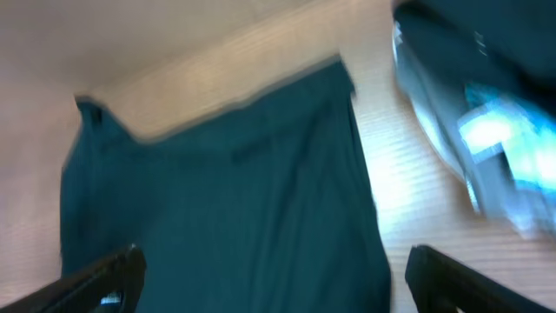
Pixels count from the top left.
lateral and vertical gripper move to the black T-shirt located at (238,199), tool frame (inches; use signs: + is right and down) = [-2.2, 6.3]
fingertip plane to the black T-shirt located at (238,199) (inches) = 11.0
